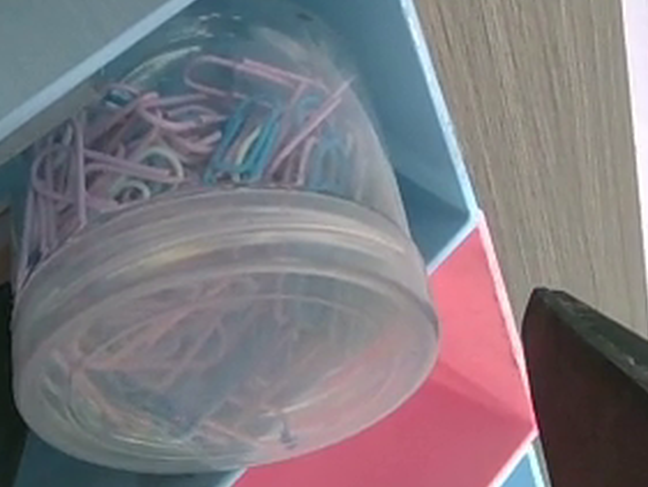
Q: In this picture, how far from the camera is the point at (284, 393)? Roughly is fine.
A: 13 cm
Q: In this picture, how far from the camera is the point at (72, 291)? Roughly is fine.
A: 11 cm
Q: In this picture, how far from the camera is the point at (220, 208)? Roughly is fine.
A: 11 cm
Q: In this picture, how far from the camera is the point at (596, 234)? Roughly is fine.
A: 39 cm
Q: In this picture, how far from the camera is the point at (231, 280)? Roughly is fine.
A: 11 cm
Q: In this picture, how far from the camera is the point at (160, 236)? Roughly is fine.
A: 11 cm
